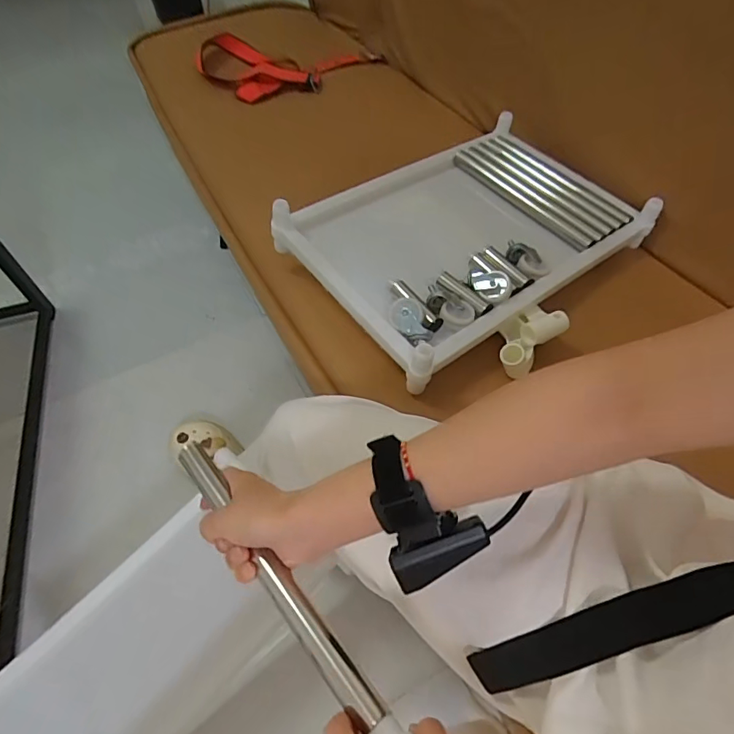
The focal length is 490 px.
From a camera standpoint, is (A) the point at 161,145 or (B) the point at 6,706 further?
(A) the point at 161,145

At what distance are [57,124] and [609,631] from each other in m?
1.391

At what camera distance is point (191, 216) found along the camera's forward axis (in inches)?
51.18

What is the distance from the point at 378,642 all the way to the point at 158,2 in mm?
2487

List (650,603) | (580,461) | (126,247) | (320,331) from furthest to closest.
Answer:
(126,247)
(320,331)
(650,603)
(580,461)

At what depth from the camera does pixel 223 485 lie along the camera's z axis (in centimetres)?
40.1

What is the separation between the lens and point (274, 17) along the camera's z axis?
1071 mm

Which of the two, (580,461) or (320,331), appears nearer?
(580,461)

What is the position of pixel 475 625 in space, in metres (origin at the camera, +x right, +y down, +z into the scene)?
(0.085, 0.204, 0.387)

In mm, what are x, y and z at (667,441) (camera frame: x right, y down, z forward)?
(158, 39, 258)

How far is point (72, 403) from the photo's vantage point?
3.220 ft

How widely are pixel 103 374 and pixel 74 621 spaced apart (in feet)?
3.296

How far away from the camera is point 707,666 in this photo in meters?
0.295

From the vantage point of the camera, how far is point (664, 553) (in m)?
0.349

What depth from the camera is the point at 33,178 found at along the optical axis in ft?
3.953

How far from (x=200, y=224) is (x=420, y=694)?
1.171m

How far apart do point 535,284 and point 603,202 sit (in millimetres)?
213

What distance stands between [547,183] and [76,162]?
3.625 feet

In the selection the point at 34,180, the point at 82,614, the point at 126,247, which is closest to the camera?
the point at 82,614

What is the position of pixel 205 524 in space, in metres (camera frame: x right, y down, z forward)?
(-0.123, 0.119, 0.373)

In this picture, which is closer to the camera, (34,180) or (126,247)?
(34,180)

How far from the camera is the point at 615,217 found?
0.695 metres

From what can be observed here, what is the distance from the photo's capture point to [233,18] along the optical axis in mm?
1112
